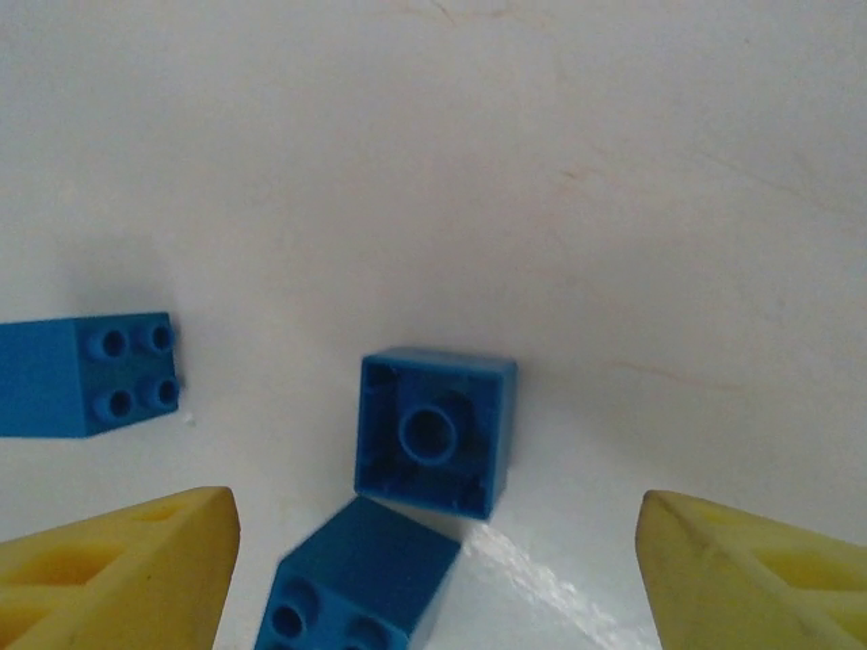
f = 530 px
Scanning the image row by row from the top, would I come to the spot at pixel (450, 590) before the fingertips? No.
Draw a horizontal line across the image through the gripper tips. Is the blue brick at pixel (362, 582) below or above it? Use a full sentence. The blue brick at pixel (362, 582) appears below the gripper tips in the image.
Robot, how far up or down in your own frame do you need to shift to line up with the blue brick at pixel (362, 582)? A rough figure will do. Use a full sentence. To line the gripper up with the blue brick at pixel (362, 582) in its own frame, it must move 27 millimeters down.
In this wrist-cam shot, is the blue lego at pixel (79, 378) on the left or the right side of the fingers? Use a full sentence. Compared with the jaws, the blue lego at pixel (79, 378) is off to the left.
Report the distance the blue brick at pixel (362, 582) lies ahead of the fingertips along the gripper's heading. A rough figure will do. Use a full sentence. The axial distance from the jaws to the blue brick at pixel (362, 582) is 6 millimeters.
